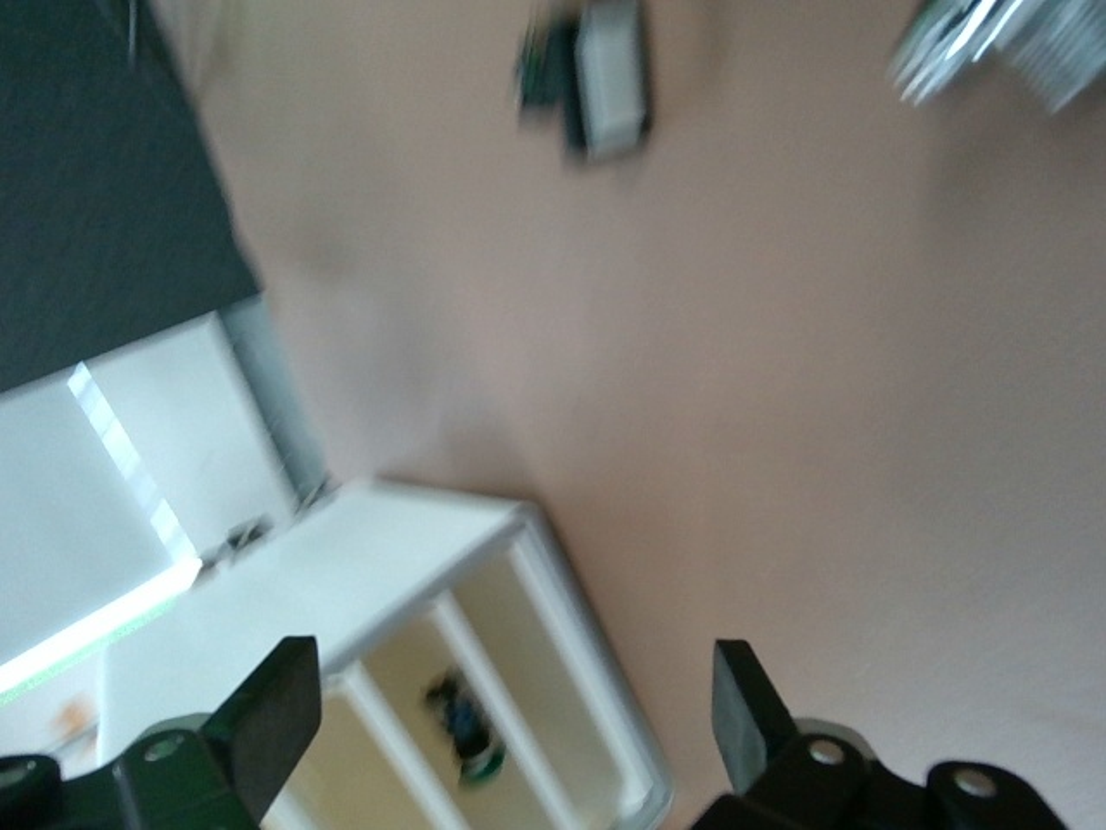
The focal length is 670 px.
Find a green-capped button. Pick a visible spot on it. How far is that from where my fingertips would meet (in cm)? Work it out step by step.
Where the fingertips would meet: pixel (516, 675), depth ≈ 16.4 cm
Green-capped button: pixel (469, 740), depth ≈ 50.5 cm
Forward = object depth − fingertip depth = 50.5 − 16.4 = 34.1 cm
Right of the fingertips ≈ -5.7 cm
Down from the fingertips ≈ 17.9 cm
Straight-line distance = √(forward² + right² + down²) = √(34.1² + (-5.7)² + 17.9²) = 38.9 cm
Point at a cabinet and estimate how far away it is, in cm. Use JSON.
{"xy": [396, 571], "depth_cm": 44.9}
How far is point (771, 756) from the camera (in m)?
0.113
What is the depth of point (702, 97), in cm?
23.1
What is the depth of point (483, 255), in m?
0.377
